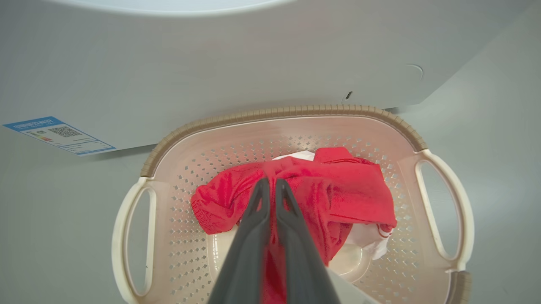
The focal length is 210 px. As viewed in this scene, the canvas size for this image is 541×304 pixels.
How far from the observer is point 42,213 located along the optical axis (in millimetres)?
248

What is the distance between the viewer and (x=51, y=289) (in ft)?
0.75

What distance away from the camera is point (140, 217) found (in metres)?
0.26
